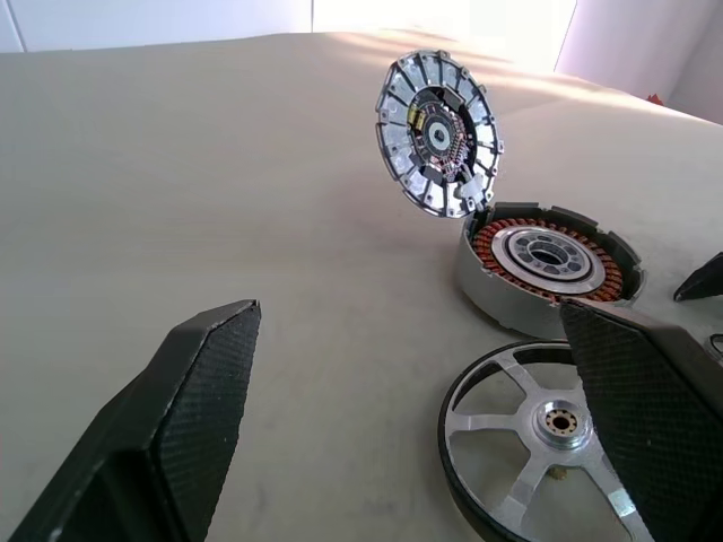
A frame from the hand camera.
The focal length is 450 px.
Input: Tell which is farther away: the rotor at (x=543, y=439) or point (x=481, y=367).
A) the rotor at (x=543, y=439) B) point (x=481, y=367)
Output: B)
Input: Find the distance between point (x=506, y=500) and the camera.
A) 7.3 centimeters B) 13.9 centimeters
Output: B)
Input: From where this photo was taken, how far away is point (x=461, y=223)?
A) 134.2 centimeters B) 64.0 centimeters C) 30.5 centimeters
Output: C)
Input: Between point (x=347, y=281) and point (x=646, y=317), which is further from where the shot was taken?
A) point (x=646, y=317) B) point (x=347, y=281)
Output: B)
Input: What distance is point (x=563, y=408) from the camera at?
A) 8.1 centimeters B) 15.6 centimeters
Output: B)
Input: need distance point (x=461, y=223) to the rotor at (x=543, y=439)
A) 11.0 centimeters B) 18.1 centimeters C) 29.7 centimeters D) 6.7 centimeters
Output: B)
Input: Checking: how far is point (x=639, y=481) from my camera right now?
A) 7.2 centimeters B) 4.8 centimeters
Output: A)
